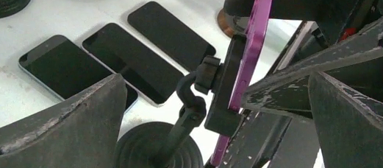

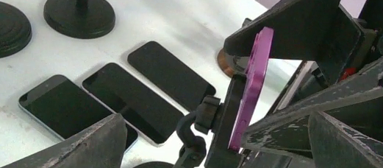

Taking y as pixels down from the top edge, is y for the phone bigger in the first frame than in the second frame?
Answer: No.
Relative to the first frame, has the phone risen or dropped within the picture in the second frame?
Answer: Dropped.
